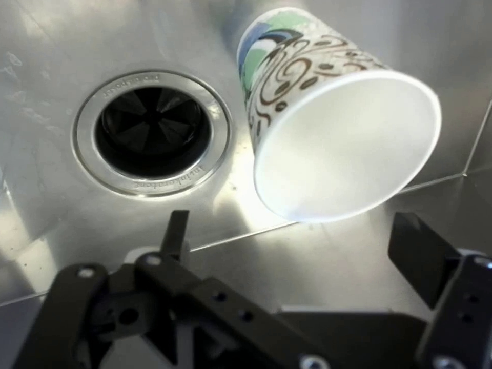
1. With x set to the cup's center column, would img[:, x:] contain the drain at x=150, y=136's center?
no
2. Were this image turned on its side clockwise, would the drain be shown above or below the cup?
above
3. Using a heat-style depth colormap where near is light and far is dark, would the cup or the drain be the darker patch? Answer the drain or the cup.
the drain
